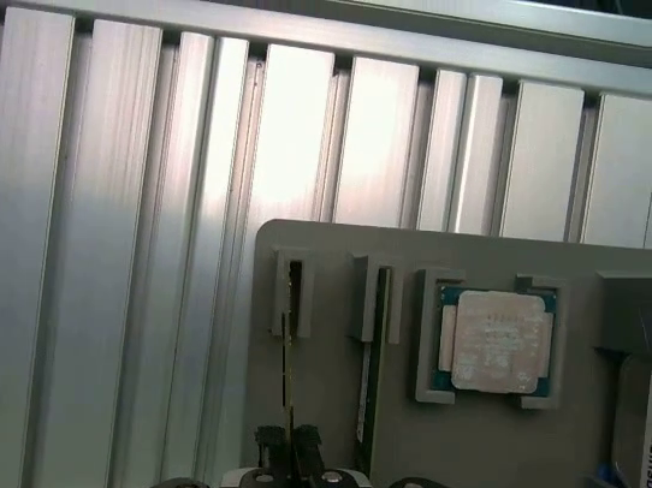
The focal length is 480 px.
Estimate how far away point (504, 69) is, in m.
0.220
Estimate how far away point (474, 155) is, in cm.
22.1
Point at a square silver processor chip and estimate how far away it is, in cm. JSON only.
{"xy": [503, 329], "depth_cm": 20.2}
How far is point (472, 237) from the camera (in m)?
0.214
